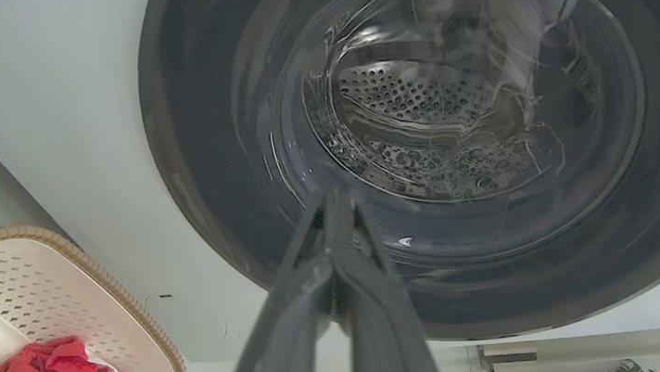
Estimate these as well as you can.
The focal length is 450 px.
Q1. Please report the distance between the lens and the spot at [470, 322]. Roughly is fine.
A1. Close to 0.49 m.

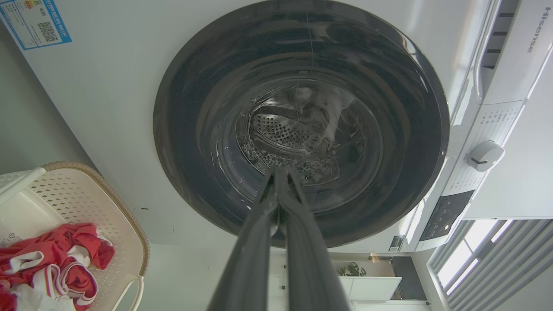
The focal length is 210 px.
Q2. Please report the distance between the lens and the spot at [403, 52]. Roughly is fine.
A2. Close to 0.27 m.

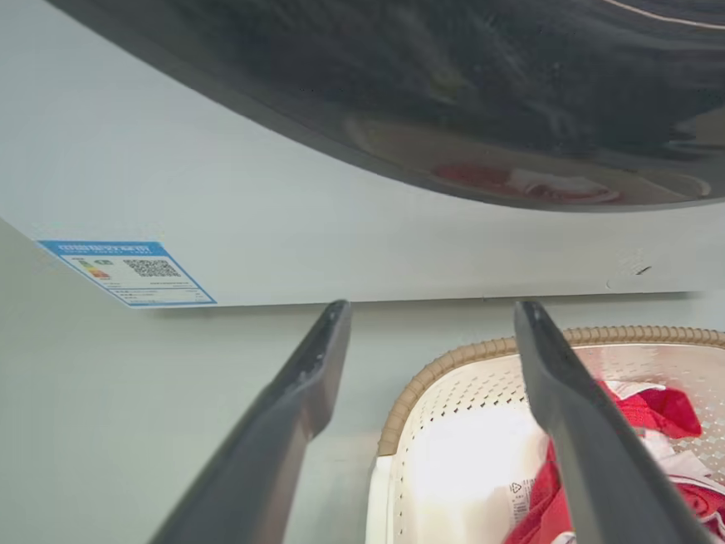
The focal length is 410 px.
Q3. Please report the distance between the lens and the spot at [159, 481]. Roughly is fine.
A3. Close to 0.32 m.

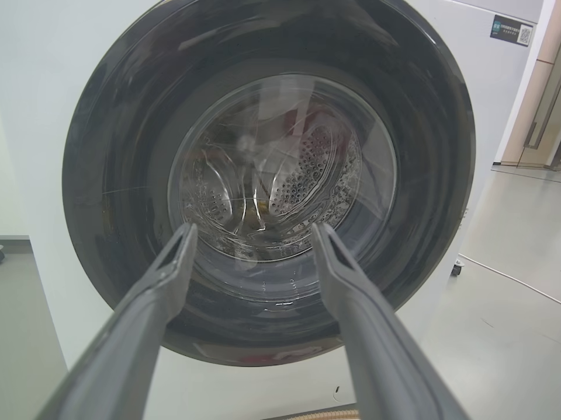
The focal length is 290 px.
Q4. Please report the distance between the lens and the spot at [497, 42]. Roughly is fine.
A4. Close to 0.34 m.

